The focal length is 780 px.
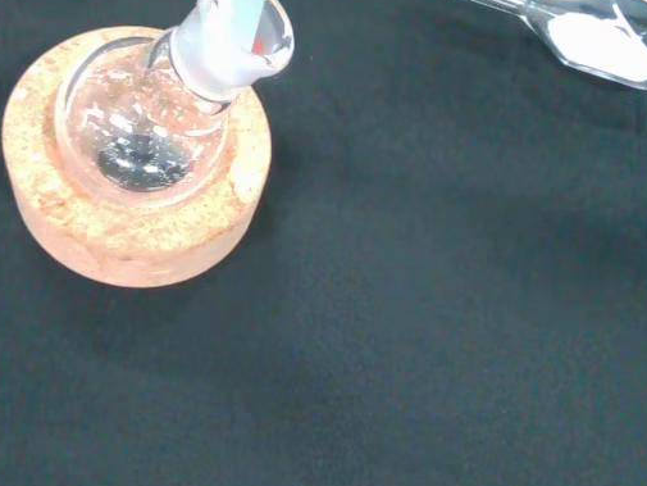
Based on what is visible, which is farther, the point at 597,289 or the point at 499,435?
the point at 597,289

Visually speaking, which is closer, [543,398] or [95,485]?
[95,485]

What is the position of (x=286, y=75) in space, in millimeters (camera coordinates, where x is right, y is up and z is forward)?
(-14, 62, 288)

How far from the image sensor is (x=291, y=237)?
263mm

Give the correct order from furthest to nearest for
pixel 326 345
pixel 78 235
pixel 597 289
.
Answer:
pixel 597 289 > pixel 326 345 > pixel 78 235

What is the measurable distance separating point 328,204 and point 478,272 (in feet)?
0.19

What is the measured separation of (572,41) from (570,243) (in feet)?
0.29

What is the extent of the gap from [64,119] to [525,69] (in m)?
0.19

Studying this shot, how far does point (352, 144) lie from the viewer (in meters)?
0.28

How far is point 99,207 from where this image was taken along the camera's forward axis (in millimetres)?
219

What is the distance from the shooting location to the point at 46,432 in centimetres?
21.9

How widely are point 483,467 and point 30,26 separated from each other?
21.1 centimetres

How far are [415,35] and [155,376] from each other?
0.554ft

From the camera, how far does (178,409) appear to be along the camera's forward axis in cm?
23.1

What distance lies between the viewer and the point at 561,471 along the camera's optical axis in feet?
0.83

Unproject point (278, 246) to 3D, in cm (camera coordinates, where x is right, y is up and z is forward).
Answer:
(-1.5, -0.1, 26.0)

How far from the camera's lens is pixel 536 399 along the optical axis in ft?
0.86

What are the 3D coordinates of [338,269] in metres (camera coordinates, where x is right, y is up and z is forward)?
(0.005, -0.009, 0.262)

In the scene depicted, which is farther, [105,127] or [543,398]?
[543,398]

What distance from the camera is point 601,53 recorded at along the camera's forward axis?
0.32 m

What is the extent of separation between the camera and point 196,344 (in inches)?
9.45

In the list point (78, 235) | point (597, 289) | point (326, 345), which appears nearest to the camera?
point (78, 235)

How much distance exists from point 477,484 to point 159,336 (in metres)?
0.11
